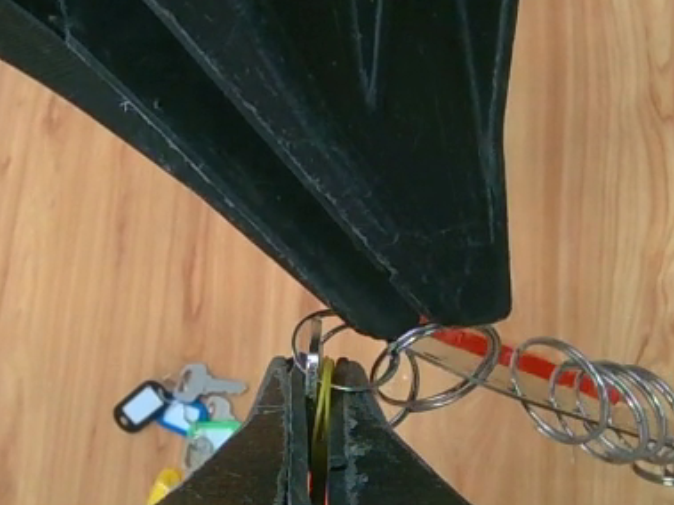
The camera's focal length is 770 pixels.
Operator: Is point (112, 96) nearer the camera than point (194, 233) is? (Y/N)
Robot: Y
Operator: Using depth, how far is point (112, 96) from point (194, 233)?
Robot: 397 millimeters
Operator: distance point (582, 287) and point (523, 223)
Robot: 44 millimeters
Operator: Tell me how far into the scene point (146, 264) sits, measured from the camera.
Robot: 524 millimeters
